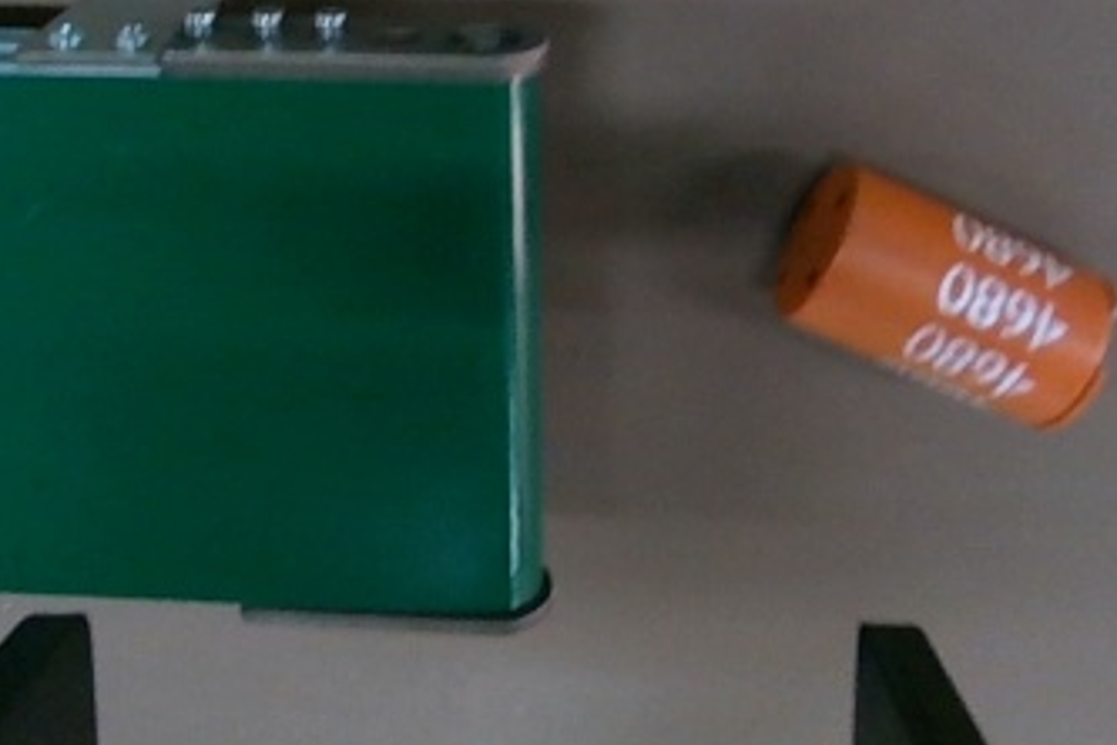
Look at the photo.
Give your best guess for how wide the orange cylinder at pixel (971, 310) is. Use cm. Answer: 4.4 centimetres
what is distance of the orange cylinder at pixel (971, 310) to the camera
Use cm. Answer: 32.6 centimetres
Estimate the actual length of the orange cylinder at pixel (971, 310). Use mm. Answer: 87 millimetres
